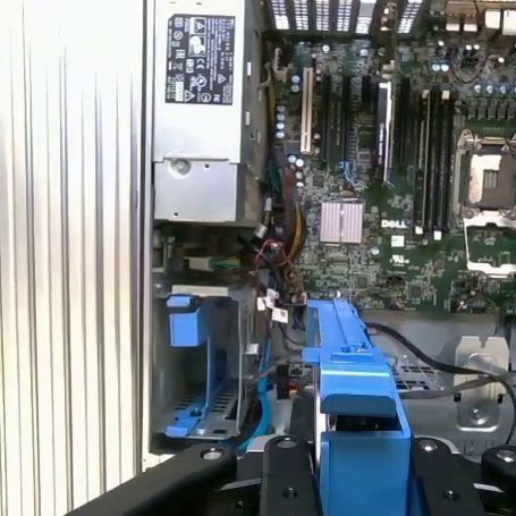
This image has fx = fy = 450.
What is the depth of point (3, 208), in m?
0.534
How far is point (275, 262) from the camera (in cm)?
44.4
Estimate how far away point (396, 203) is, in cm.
48.6
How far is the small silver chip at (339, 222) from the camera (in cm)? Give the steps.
True span ≈ 4.5 cm
Edges: (320, 222), (362, 222)
Span in pixels = 362 − 320 = 42 px
Depth = focal length × true span / span in pixels = 450 × 4.5 / 42 = 48.2 cm
